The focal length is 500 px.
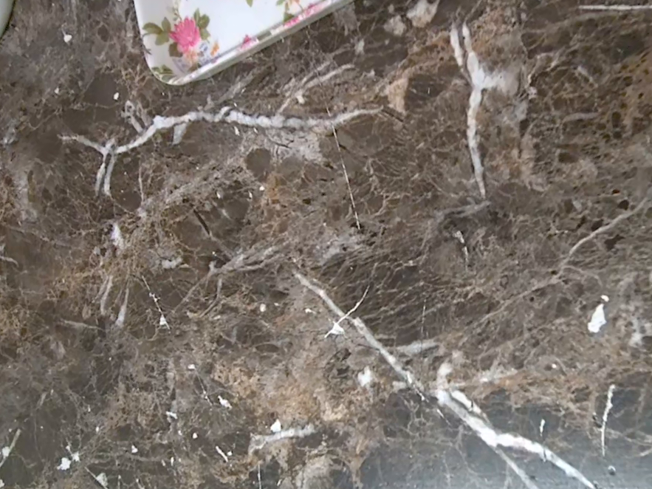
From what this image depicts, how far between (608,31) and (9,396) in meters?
0.432

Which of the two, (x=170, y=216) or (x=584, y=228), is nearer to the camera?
(x=584, y=228)

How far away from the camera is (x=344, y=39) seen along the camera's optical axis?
247 mm

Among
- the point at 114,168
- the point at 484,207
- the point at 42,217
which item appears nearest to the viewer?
the point at 484,207

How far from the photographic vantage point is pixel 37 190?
38.9 centimetres

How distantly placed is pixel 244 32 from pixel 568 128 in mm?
174

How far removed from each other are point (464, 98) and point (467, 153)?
22mm

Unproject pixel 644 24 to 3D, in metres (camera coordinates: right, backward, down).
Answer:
(0.119, -0.166, -0.079)

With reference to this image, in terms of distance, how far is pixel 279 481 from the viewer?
27.4 centimetres

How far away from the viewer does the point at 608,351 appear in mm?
174

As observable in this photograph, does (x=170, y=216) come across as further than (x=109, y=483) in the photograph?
No

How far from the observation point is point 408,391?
228mm

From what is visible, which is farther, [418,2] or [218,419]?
[218,419]

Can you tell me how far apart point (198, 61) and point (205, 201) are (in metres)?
0.069

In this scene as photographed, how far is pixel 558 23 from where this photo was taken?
18.5 centimetres

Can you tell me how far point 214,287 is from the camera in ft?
0.978

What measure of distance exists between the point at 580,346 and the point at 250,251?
0.174m

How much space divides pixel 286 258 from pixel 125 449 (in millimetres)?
164

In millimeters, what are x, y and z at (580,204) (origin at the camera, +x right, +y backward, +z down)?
(101, -181, -15)

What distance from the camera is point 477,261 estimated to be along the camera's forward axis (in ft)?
0.679

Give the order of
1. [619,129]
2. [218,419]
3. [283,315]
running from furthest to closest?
1. [218,419]
2. [283,315]
3. [619,129]

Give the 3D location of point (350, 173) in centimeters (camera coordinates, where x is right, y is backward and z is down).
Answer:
(1.4, -24.6, -3.1)

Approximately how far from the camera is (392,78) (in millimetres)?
231
